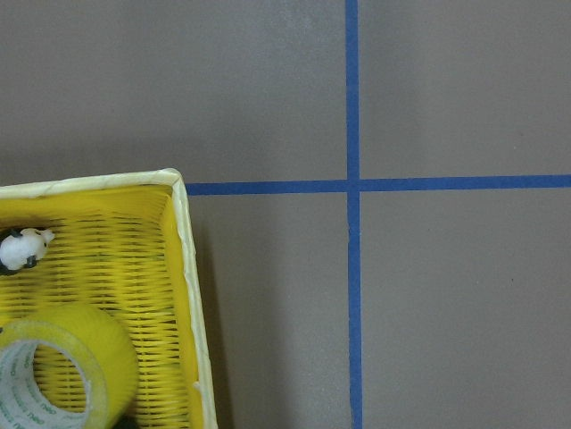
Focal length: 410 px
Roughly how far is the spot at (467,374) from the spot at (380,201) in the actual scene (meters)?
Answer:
0.159 meters
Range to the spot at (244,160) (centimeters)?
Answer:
34.4 centimeters
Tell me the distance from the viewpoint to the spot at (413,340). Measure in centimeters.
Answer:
33.9 centimeters
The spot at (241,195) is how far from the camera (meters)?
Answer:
0.344 meters
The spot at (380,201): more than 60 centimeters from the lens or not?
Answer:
no
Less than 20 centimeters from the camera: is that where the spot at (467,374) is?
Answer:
no
